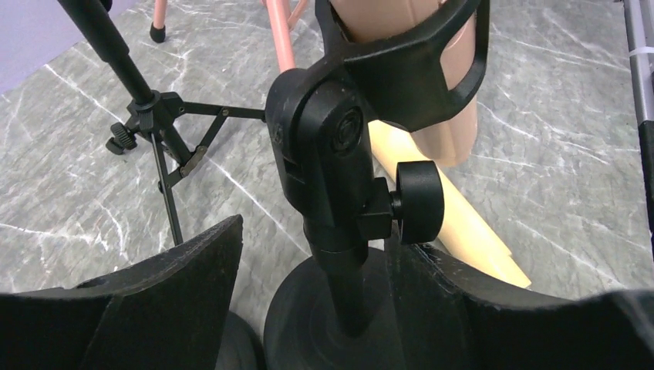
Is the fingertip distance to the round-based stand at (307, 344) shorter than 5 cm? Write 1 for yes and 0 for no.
0
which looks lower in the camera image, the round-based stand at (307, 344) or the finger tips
the round-based stand at (307, 344)
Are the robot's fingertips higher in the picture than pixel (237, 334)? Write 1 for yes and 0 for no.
1
